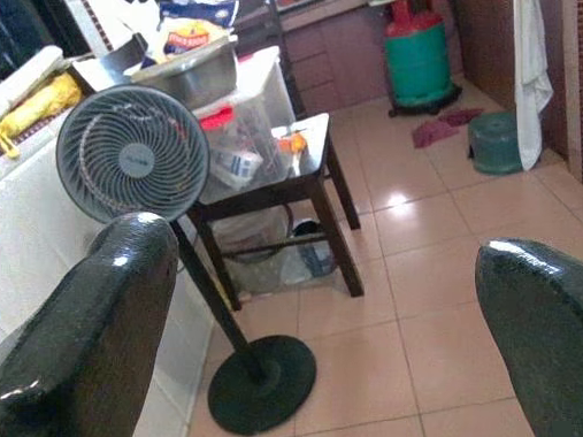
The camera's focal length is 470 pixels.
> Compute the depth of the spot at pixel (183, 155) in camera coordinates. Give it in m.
0.816
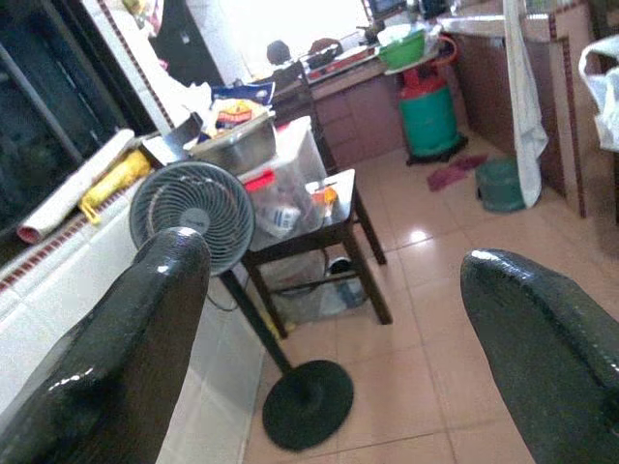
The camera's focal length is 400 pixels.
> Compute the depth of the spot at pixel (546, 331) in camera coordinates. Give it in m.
0.069
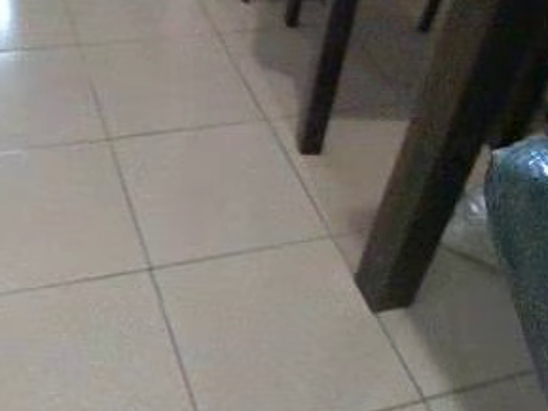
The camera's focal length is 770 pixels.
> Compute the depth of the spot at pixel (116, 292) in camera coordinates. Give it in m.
1.009
